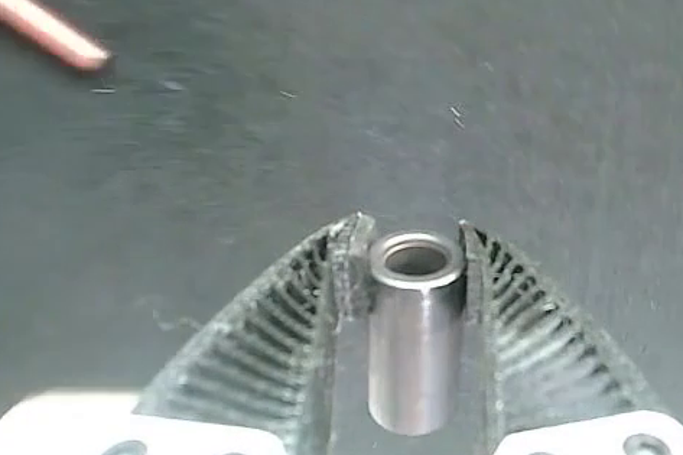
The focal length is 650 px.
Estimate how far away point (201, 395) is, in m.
0.084
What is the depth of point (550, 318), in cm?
10.0
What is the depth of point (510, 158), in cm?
25.1
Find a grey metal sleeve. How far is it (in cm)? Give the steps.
Pixel: (413, 328)
Opposite edges: (415, 435), (419, 233)
Apparent size = √((419 - 415)² + (435 - 233)²) = 202 px
Real size ≈ 3.9 cm
Distance from the camera = focal length · real size / apparent size = 650 · 3.9 / 202 = 12.5 cm
